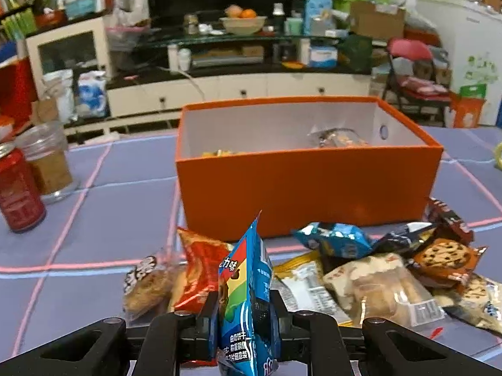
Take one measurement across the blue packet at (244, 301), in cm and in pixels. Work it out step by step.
Physical span ≈ 1.9 cm
Opposite edges: (218, 303), (269, 300)
Span in the image = sqrt((269 - 218)^2 + (303 - 300)^2) = 51 px
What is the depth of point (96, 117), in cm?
152.0
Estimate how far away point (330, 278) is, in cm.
27.5
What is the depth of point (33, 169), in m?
0.39
